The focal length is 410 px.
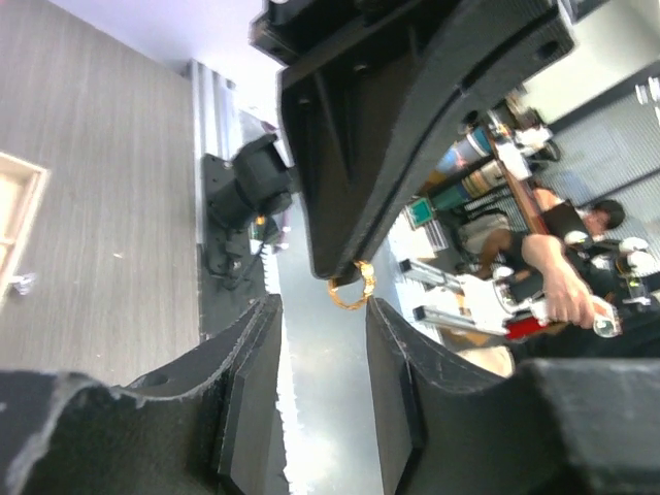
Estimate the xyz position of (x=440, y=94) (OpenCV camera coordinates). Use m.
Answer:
(0.037, -0.052, 0.134)

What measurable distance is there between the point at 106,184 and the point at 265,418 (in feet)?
1.48

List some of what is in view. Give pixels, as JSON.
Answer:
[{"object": "ring", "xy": [353, 286]}]

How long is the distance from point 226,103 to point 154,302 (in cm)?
41.4

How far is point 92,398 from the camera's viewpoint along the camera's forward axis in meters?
0.04

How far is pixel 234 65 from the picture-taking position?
2.373 ft

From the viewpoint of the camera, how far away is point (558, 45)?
13.6 cm

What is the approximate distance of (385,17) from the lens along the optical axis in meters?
0.13

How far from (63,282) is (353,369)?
16.49 inches

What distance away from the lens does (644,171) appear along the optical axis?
125.79 inches

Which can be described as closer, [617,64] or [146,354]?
[146,354]

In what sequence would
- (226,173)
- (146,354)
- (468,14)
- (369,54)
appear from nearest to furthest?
(468,14), (369,54), (146,354), (226,173)

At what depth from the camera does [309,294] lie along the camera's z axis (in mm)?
646

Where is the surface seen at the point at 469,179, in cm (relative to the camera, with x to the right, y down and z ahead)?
(127.5, -64.1, 371.3)

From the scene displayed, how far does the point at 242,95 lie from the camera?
75.9 centimetres

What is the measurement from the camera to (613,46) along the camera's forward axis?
11.516ft

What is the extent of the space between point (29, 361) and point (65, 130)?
265 millimetres

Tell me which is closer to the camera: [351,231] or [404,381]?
[404,381]
